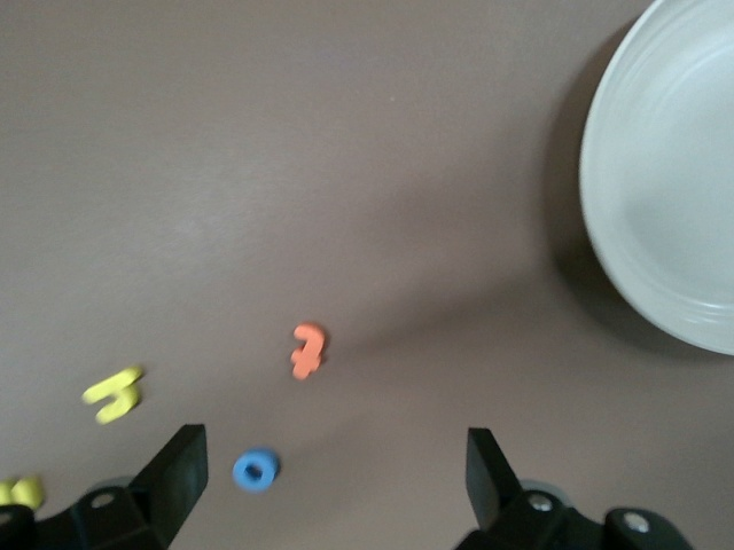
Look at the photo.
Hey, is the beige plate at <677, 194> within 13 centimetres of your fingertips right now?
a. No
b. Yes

a. No

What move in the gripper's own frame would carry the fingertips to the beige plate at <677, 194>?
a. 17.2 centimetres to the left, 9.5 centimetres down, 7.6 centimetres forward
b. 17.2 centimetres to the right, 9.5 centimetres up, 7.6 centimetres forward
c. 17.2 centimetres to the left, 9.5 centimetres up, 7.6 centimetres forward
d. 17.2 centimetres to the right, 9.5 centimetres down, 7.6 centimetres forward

b. 17.2 centimetres to the right, 9.5 centimetres up, 7.6 centimetres forward

